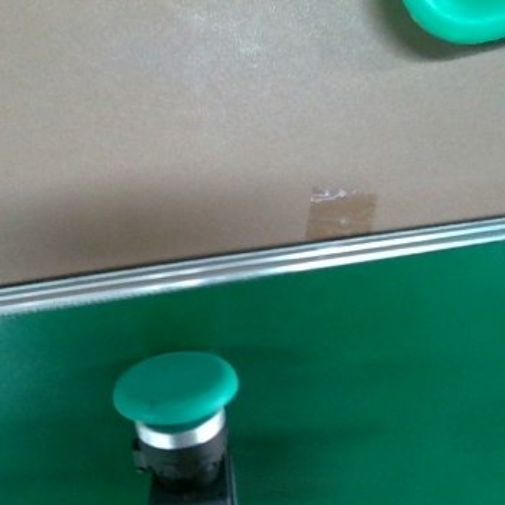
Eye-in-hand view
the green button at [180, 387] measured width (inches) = 1.5
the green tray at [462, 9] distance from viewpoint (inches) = 8.0
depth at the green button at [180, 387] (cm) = 17.2
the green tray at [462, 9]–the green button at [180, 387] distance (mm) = 171
